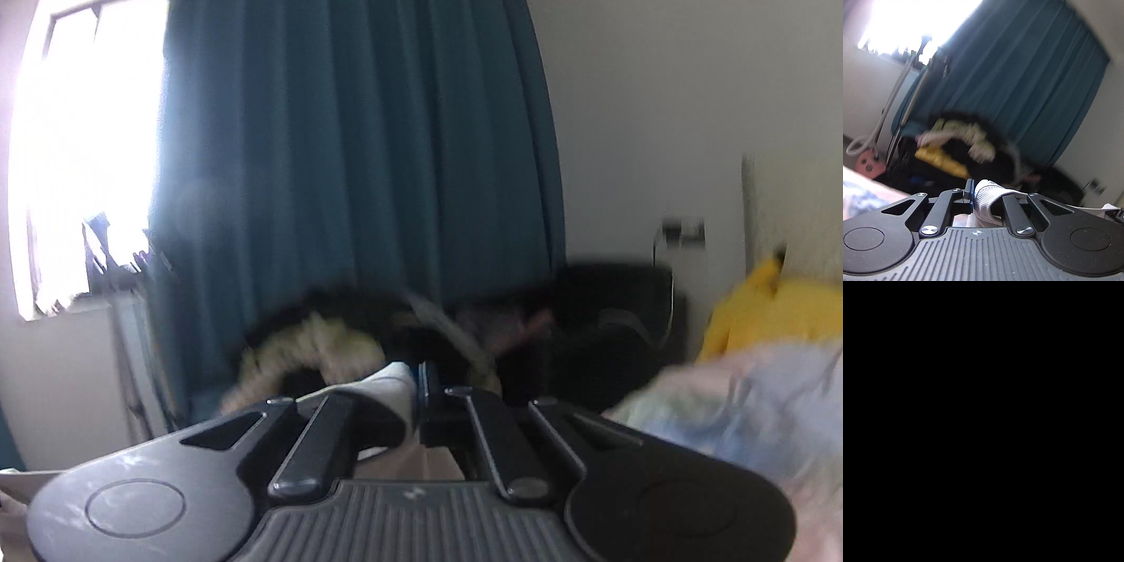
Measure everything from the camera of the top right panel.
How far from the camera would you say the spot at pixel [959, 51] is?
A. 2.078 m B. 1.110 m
B. 1.110 m
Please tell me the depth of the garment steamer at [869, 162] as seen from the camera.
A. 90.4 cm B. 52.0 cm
A. 90.4 cm
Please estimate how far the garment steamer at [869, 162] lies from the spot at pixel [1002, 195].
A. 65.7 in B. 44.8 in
B. 44.8 in
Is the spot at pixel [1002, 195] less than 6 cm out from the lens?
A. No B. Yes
A. No
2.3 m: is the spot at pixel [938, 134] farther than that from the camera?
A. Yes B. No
B. No
